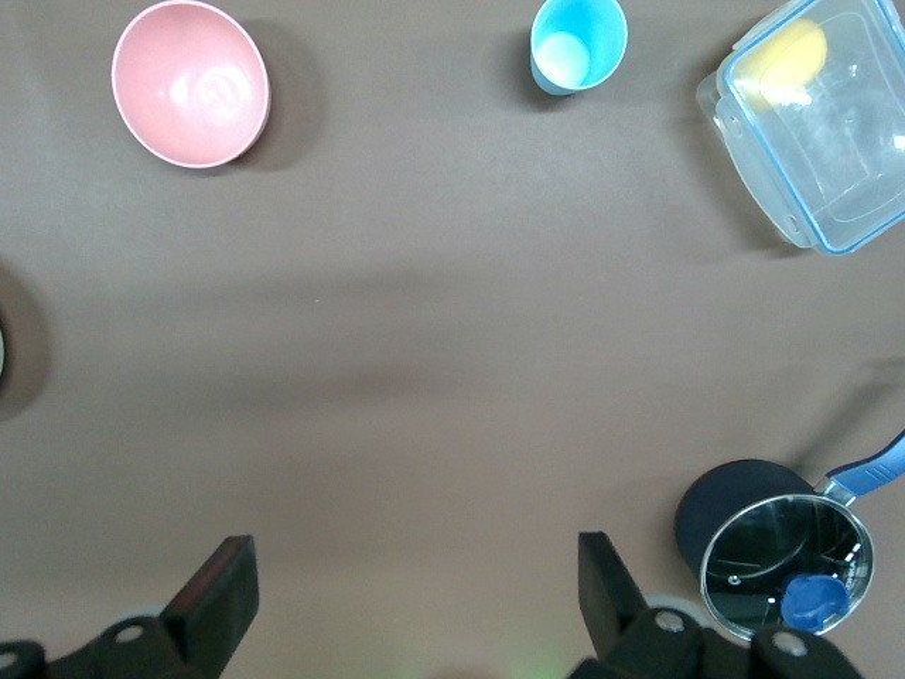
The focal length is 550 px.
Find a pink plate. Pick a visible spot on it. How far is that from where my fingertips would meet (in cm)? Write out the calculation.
Where the fingertips would meet: at (420, 541), depth: about 16.4 cm
Pink plate: at (190, 74), depth: about 50.7 cm
Forward = object depth - fingertip depth = 50.7 - 16.4 = 34.3 cm
Right of the fingertips: about -23.8 cm
Down from the fingertips: about -31.0 cm
Distance = sqrt(forward^2 + right^2 + down^2) = sqrt(34.3^2 + (-23.8)^2 + (-31.0)^2) = 52.0 cm
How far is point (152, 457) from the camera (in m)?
0.613
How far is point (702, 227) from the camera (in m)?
0.547
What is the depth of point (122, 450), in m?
0.610
